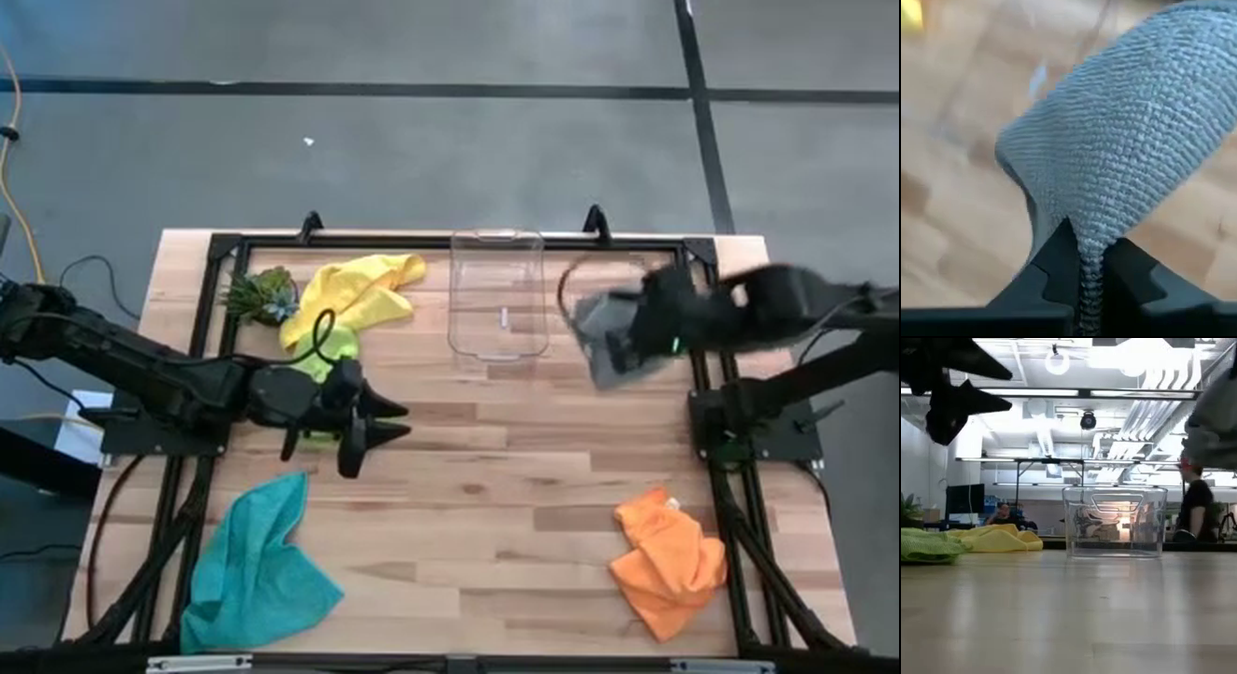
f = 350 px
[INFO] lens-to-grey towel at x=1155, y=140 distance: 4 in
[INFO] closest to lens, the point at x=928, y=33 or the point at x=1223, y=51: the point at x=1223, y=51
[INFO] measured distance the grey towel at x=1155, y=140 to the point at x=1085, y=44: 14 in
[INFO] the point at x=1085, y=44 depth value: 17 in
